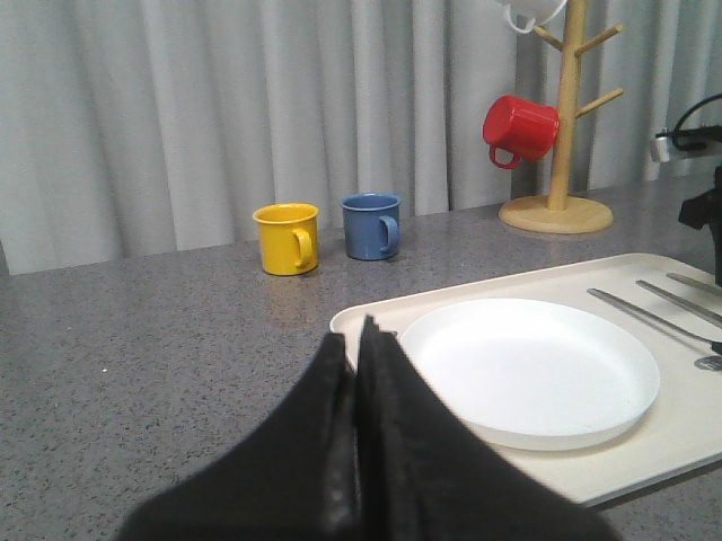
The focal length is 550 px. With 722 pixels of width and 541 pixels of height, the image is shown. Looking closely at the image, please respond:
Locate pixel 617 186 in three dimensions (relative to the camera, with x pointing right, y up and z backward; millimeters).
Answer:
(439, 101, -956)

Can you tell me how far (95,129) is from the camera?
0.68 m

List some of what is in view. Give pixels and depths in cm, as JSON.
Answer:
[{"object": "plate", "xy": [530, 365], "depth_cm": 43.8}]

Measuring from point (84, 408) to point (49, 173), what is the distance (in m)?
0.36

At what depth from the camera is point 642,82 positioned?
2.976ft

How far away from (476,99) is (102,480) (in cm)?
68.8

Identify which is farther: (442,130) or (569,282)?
(442,130)

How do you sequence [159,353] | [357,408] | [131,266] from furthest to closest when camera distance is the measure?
[131,266]
[159,353]
[357,408]

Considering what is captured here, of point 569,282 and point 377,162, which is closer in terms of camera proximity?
point 569,282

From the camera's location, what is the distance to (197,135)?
0.71 meters

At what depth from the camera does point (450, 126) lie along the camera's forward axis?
2.773 feet

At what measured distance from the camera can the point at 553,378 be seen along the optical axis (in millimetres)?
420

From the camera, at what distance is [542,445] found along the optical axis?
0.34m

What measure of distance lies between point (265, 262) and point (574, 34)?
0.49 m

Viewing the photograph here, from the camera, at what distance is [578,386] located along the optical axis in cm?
40.9

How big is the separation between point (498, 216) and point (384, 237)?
24.3 cm

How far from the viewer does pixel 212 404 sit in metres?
0.41

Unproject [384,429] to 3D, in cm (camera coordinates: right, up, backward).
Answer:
(0.3, -2.7, -8.1)
